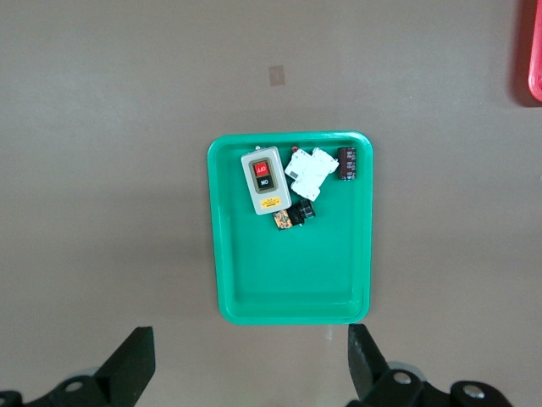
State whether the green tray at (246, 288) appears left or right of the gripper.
Left

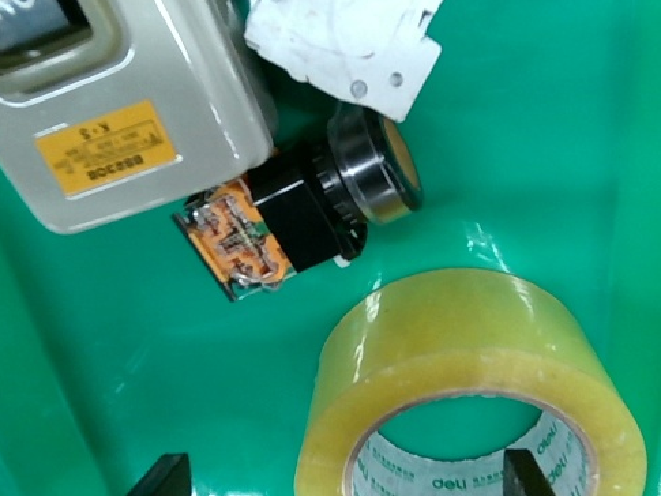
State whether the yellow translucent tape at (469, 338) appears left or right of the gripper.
Right

